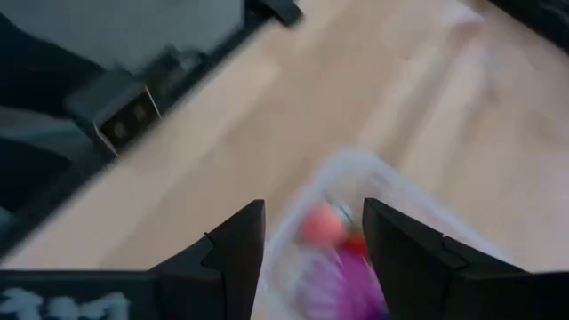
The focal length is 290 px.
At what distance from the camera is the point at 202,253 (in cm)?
6.4

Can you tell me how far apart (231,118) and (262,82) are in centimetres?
4.7

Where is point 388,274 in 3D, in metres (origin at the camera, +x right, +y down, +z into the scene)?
(0.030, 0.033, 0.084)

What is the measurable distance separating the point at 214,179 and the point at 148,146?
0.186 ft

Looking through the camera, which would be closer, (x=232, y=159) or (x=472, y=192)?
(x=232, y=159)

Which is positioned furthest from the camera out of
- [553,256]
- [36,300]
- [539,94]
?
[539,94]

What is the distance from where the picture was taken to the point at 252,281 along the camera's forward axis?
8.3 centimetres

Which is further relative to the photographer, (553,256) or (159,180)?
(553,256)

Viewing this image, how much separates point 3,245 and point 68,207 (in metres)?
0.040

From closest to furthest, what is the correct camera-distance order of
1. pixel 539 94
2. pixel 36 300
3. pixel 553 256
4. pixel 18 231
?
1. pixel 36 300
2. pixel 18 231
3. pixel 553 256
4. pixel 539 94

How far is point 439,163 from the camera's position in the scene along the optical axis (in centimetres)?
26.7

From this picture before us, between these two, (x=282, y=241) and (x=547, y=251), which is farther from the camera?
(x=547, y=251)

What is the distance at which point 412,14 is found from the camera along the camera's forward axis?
0.333 metres

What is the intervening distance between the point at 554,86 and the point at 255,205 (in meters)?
0.421

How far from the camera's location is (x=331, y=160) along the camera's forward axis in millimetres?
245

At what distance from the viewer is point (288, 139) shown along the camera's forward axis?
0.800 ft

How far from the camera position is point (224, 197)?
216 millimetres

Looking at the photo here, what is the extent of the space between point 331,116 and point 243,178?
0.323ft

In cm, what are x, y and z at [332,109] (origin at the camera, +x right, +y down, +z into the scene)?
(4.3, -4.7, 26.4)

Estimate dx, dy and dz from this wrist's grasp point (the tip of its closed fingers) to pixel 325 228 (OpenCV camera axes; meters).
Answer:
(0.019, 0.031, 0.103)

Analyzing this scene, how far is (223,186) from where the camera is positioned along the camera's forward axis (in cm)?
21.9

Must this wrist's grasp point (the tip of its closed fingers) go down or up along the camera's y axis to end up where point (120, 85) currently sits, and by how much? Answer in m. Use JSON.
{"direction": "up", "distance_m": 0.066}

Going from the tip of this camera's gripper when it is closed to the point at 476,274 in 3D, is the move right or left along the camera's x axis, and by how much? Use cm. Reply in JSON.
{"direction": "right", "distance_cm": 2.6}

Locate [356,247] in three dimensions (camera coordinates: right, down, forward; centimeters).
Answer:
(5.0, 6.1, 20.2)

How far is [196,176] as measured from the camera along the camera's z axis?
218mm

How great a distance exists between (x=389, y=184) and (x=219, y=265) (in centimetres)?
21.6

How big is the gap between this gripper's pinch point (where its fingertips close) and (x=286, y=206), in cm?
11.4
